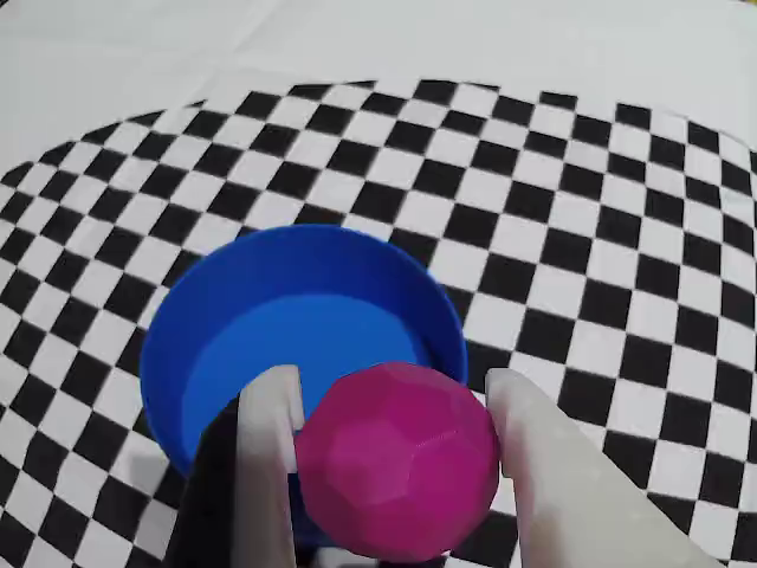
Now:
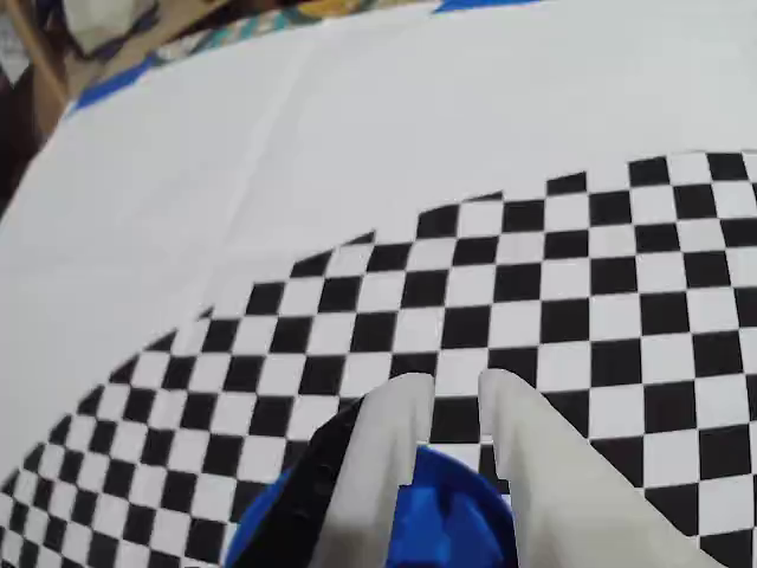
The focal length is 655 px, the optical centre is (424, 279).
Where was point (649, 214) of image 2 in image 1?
[624, 149]
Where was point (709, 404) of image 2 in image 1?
[637, 312]
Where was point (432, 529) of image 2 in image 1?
[357, 338]
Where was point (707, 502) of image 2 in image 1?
[618, 395]
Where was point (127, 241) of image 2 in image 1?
[139, 29]
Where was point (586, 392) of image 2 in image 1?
[530, 263]
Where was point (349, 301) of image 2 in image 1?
[337, 126]
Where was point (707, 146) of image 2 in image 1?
[691, 119]
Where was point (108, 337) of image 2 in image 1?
[94, 102]
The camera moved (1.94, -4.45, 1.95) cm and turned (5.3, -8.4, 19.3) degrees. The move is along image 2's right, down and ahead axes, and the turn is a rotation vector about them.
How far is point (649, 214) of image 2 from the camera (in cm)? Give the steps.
Match in image 1: (624, 149)
Lens distortion: too large to triangulate
Depth ≈ 27.1 cm
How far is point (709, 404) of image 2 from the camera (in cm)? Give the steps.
Match in image 1: (637, 312)
Lens distortion: too large to triangulate
Depth ≈ 20.9 cm
